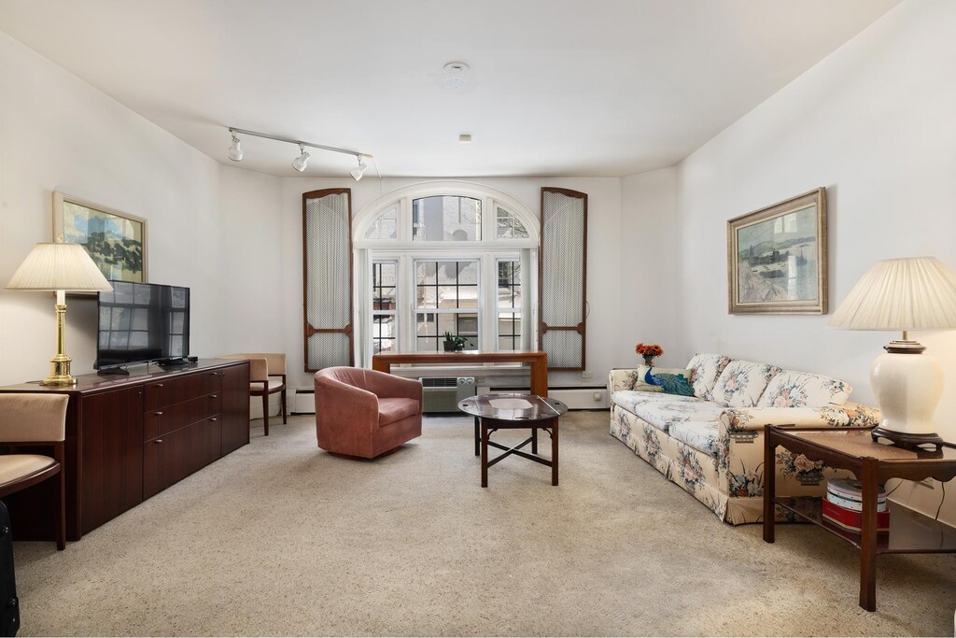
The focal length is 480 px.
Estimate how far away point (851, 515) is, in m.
2.221
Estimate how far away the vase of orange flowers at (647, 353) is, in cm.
505.1
